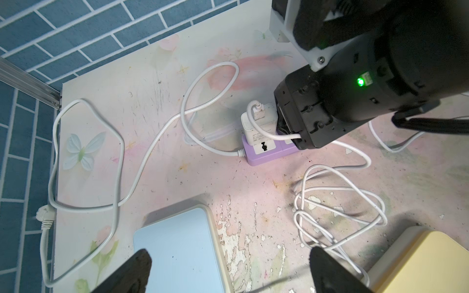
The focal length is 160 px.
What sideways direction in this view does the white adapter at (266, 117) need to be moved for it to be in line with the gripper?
left
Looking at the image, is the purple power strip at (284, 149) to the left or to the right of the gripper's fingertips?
right
